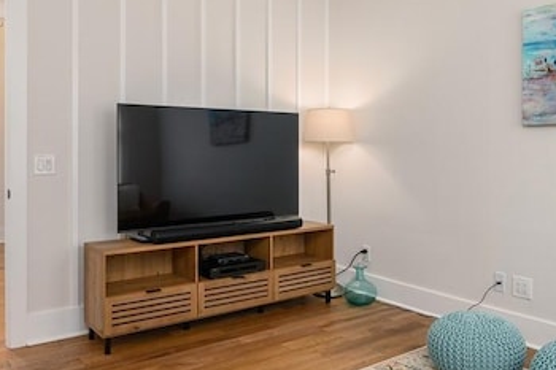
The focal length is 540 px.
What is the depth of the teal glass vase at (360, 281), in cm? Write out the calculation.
Endpoints: (361, 261), (361, 306)
Real size ≈ 32.1 cm
Size in the image = 306 - 261 = 45 px
Distance from the camera = focal length × real size / size in the image = 540 × 32.1 / 45 = 385.2 cm
